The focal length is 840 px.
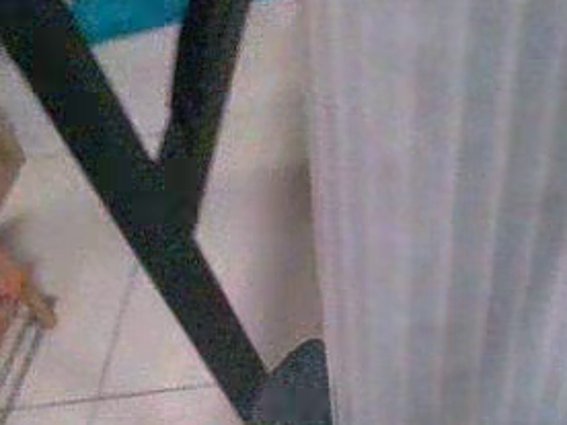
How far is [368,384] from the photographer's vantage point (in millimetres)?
57

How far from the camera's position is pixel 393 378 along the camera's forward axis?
55 millimetres

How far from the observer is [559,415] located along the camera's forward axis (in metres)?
0.056

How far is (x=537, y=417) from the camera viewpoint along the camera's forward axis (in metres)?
0.055

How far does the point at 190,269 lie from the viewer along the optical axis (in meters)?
0.526

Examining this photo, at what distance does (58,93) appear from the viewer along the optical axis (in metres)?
0.446

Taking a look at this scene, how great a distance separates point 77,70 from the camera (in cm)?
43.9

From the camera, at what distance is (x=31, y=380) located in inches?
44.73

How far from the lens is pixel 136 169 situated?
48.1cm
